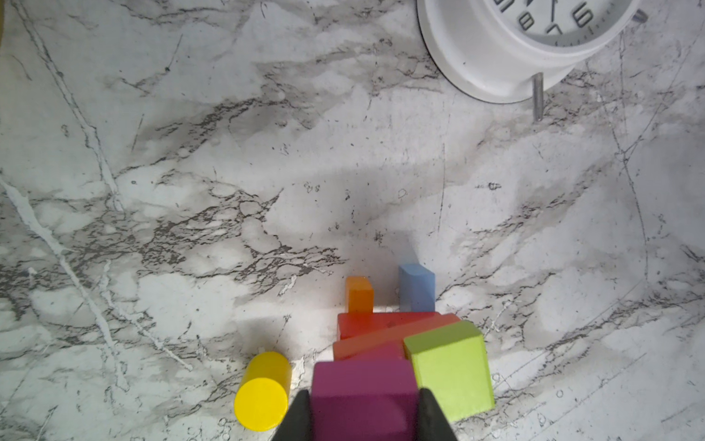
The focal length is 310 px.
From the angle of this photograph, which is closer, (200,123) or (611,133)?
(200,123)

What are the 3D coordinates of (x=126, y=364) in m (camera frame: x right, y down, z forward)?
(-0.139, 0.083, 0.194)

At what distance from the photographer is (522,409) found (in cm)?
22.5

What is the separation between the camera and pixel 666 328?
234mm

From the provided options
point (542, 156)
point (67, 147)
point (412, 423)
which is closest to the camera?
point (412, 423)

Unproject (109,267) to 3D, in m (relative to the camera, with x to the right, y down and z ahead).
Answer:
(-0.145, 0.026, 0.190)

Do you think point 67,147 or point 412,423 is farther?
point 67,147

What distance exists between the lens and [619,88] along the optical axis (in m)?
0.217

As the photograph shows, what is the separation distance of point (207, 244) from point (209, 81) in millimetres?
91

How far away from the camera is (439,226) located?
0.210 metres

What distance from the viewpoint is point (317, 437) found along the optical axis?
0.085 m

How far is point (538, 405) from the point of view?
22.6 centimetres

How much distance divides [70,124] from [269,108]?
111mm

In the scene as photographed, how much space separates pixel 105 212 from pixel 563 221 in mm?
296

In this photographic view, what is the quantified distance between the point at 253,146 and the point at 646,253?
28.7 cm

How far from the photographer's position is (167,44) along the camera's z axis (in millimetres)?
186

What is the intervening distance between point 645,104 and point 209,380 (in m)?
0.345

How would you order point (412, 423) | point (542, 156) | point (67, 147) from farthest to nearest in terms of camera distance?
1. point (542, 156)
2. point (67, 147)
3. point (412, 423)

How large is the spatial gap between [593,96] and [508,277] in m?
0.130

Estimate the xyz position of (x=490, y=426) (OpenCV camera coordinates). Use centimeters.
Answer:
(10.1, 14.1, 22.3)

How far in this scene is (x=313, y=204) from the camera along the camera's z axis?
0.657 feet

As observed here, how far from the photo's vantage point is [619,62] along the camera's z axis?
21.6 centimetres

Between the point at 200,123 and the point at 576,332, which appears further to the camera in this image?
the point at 576,332
